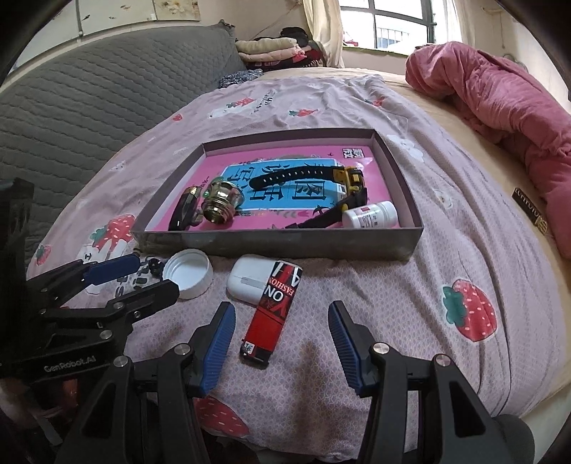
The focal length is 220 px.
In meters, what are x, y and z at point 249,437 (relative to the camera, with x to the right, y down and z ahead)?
(-0.027, 0.148, 0.125)

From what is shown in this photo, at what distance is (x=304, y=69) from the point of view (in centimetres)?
120.6

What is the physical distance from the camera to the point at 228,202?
0.211 meters

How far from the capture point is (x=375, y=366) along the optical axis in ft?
0.237

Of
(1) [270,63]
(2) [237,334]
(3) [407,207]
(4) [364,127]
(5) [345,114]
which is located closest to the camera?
(2) [237,334]

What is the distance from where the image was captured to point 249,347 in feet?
0.471

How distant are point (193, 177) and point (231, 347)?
0.894 ft

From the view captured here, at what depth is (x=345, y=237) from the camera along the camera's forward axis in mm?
166

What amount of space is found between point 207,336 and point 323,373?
0.292 feet

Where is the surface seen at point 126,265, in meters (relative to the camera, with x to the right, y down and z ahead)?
(-0.147, 0.014, 0.167)

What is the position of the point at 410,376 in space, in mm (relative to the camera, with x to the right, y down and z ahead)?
(49, 49, 64)

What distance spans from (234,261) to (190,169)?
0.212 metres

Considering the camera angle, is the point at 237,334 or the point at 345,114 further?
the point at 345,114

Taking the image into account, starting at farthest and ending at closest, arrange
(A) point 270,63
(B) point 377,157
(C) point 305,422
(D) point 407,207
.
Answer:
(A) point 270,63, (B) point 377,157, (D) point 407,207, (C) point 305,422

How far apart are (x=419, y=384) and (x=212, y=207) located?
213 mm

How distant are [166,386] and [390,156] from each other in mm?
293

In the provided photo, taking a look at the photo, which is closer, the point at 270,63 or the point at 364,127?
the point at 364,127

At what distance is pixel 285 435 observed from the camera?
11.7cm

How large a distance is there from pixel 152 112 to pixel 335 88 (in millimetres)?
741

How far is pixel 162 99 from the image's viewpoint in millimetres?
705

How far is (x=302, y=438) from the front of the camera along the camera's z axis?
0.371 feet

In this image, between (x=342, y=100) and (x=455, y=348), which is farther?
(x=342, y=100)

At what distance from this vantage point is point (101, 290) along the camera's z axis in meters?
0.203
